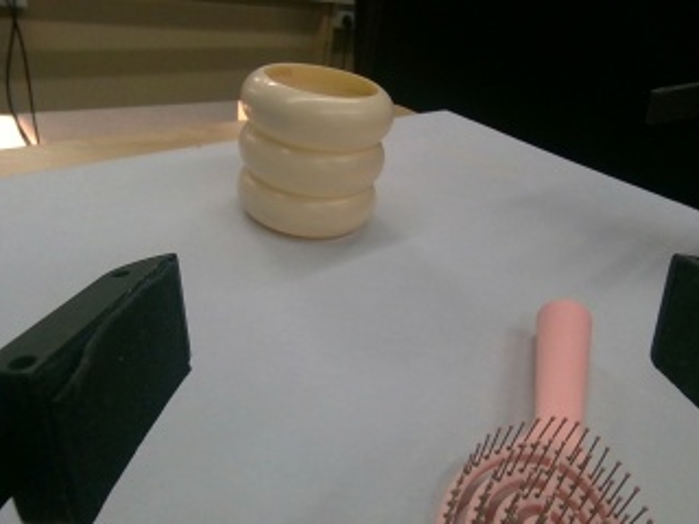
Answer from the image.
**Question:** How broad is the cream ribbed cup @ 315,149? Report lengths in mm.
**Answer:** 95 mm.

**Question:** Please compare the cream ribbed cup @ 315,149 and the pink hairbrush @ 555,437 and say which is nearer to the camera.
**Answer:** The pink hairbrush.

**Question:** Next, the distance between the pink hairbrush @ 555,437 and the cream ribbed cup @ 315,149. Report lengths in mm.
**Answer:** 208 mm.

